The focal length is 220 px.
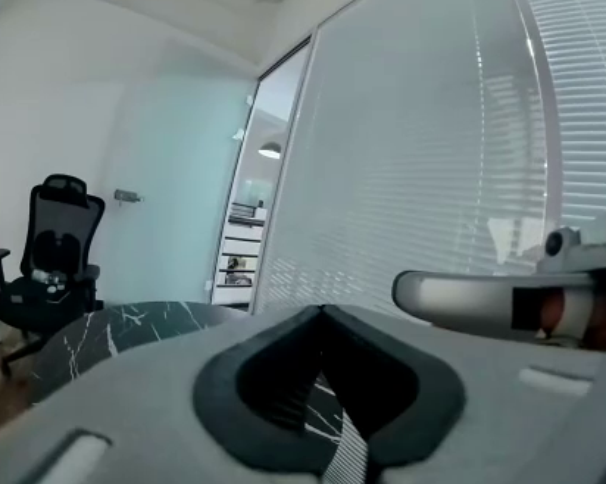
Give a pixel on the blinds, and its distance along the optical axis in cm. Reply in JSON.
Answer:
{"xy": [440, 121], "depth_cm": 49.7}

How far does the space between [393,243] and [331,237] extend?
256mm

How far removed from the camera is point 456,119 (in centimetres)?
45.9

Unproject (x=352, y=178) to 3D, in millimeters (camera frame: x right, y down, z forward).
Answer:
(176, -225, 758)

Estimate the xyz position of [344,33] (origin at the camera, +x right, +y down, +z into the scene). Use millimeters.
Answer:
(201, -1075, 830)

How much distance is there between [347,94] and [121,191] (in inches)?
65.34

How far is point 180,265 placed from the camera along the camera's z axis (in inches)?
71.31

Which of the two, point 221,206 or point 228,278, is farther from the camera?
point 228,278

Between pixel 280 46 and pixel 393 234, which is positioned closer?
pixel 393 234

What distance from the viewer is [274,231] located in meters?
1.14

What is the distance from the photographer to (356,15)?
2.503 feet

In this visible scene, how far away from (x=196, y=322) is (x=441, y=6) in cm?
145.9

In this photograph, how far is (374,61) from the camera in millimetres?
683

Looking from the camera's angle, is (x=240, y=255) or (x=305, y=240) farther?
(x=240, y=255)

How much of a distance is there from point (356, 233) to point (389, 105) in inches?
18.25

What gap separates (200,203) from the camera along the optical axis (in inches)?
70.53

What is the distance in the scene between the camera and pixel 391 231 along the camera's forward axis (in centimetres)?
62.4

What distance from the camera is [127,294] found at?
1.59 metres
